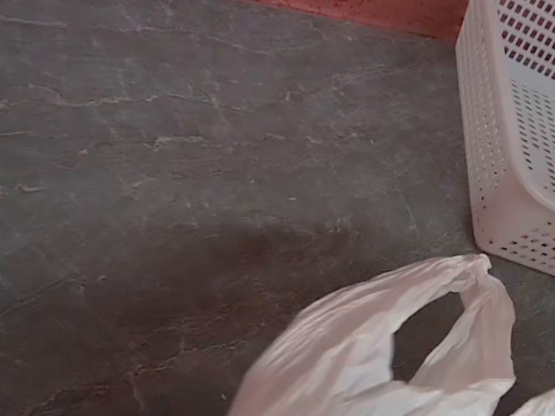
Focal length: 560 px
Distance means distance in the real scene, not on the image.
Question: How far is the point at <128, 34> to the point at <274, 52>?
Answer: 123 millimeters

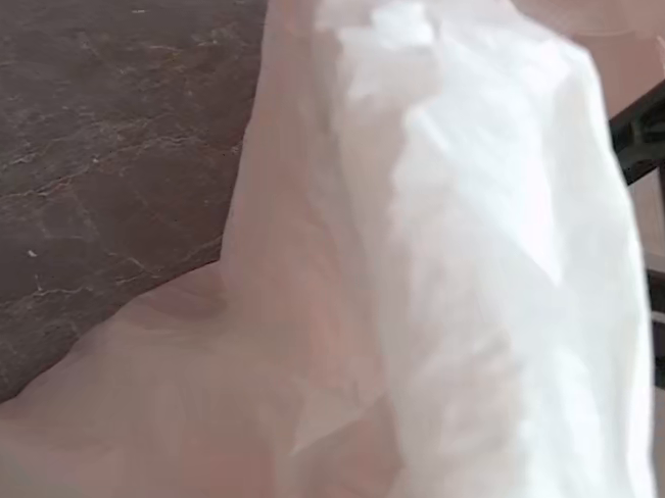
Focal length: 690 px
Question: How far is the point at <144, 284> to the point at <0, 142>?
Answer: 94 millimeters

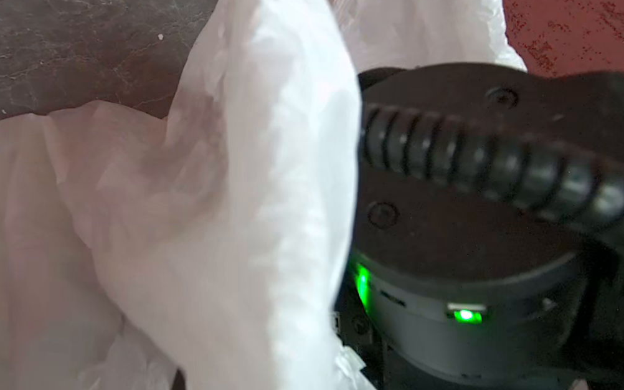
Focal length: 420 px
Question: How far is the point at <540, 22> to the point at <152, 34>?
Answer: 553 millimeters

